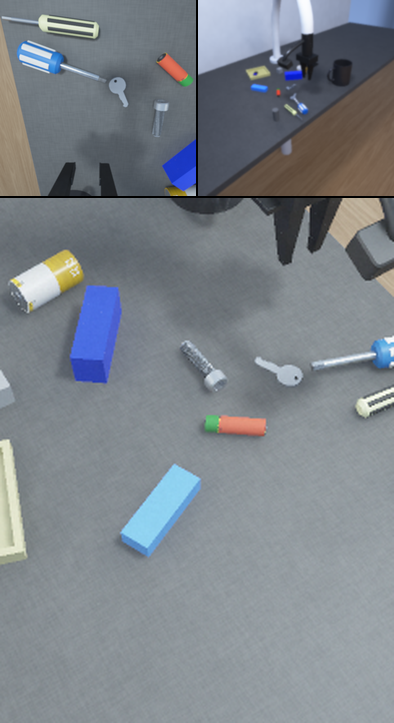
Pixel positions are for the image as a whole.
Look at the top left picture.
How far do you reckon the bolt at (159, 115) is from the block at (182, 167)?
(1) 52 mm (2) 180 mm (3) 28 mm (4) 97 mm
4
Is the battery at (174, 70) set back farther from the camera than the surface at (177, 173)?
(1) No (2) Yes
1
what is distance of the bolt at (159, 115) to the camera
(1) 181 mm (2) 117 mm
1
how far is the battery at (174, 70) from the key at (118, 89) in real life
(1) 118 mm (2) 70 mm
2
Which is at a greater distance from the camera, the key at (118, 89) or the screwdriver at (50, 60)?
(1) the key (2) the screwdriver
1
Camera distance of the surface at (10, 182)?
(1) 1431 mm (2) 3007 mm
1
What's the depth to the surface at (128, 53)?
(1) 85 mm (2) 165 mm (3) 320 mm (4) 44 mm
2
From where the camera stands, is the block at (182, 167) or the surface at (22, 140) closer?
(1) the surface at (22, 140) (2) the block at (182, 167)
2
